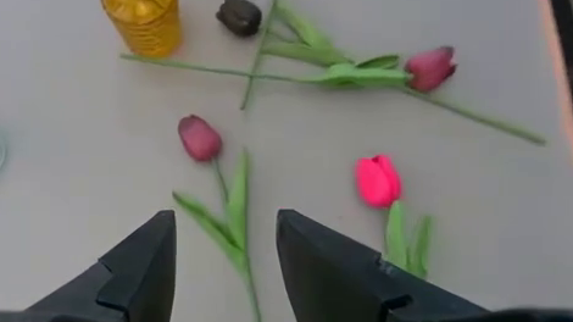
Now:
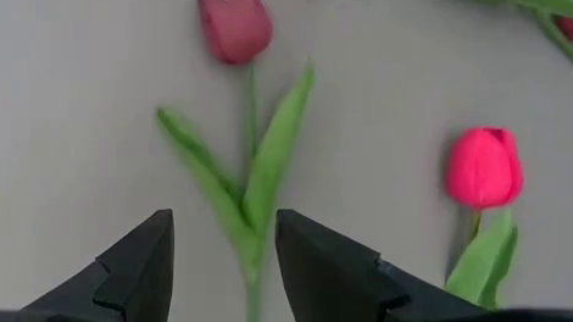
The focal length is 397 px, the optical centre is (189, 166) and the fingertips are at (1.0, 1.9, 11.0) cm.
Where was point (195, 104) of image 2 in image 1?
[191, 186]
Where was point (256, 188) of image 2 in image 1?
[233, 221]
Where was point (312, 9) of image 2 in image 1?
[246, 124]
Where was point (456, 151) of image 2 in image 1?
[356, 176]
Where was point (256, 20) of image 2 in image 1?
[209, 135]
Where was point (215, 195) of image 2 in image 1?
[212, 232]
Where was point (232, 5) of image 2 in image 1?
[194, 132]
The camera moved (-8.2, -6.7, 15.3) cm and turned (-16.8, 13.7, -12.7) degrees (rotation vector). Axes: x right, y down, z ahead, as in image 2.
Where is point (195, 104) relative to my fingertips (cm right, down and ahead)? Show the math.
In image 1: (191, 186)
Lens distortion: small
Without the rotation = (191, 186) rotated by (16.8, -13.7, 12.7) degrees = (102, 56)
Parallax in x = 102 − 195 = -93 px
Pixels from centre = 102 − 189 = -87 px
Depth = (focal length × move right − pixels from centre × move ahead) / parallax = (397 × (-8.2) − (-87) × 15.3) / (-93) = (-3255.4 − (-1331.1)) / (-93) = -1924.3 / (-93) = 20.7 cm
Right of the camera = (x − centre x) × depth / focal length = (195 − 189) × 20.7 / 397 = 0.3 cm
Down from the camera = (y − centre y) × depth / focal length = (104 − 166) × 20.7 / 397 = -3.2 cm
Offset = (right, down, depth) − fingertips = (0.3, -3.2, 20.7) − (1.0, 1.9, 11.0) = (-0.7, -5.1, 9.7) cm
Between the fingers? no
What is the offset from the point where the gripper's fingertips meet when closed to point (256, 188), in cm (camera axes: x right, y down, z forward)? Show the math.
In image 1: (233, 221)
Lens distortion: small
Without the rotation = (233, 221) rotated by (16.8, -13.7, 12.7) degrees = (137, 102)
Parallax in x = 137 − 256 = -119 px
Pixels from centre = 137 − 189 = -52 px
Depth = (focal length × move right − pixels from centre × move ahead) / parallax = (397 × (-8.2) − (-52) × 15.3) / (-119) = (-3255.4 − (-795.6)) / (-119) = -2459.8 / (-119) = 20.7 cm
Right of the camera = (x − centre x) × depth / focal length = (256 − 189) × 20.7 / 397 = 3.5 cm
Down from the camera = (y − centre y) × depth / focal length = (188 − 166) × 20.7 / 397 = 1.1 cm
Offset = (right, down, depth) − fingertips = (3.5, 1.1, 20.7) − (1.0, 1.9, 11.0) = (2.5, -0.8, 9.7) cm
Between the fingers? no
